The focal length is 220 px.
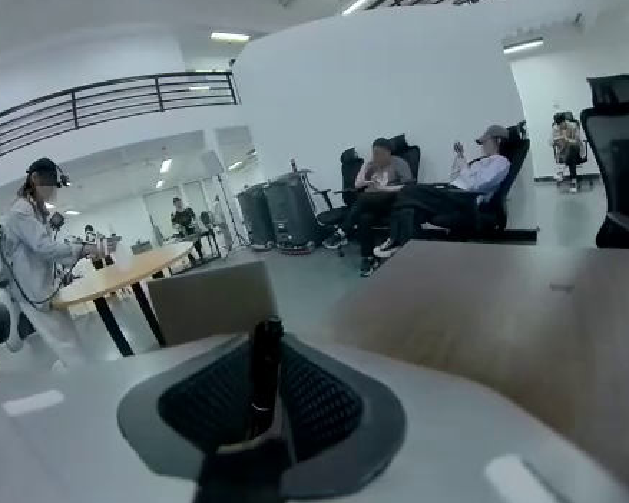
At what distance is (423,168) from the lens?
203.9 cm

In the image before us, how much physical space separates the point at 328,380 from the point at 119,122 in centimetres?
435.6

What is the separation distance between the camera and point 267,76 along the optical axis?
2901mm

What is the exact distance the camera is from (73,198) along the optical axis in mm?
3639

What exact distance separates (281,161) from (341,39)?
2.036m

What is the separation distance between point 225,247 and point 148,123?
8.726 feet

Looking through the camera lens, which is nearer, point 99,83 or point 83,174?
point 99,83

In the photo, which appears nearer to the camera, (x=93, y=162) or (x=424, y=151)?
(x=424, y=151)

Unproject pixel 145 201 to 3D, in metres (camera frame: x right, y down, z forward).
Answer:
(-5.876, -1.689, 6.024)

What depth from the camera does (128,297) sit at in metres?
2.905

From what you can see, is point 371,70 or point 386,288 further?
point 371,70

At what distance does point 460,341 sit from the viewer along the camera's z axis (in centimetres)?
23.4

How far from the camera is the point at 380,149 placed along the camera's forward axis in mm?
1969

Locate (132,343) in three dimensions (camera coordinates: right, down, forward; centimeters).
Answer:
(-180.2, 100.5, 167.5)

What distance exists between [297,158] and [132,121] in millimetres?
2898

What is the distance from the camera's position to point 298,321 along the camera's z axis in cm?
166.8

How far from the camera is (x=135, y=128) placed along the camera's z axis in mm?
2471

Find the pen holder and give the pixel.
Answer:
(207, 298)
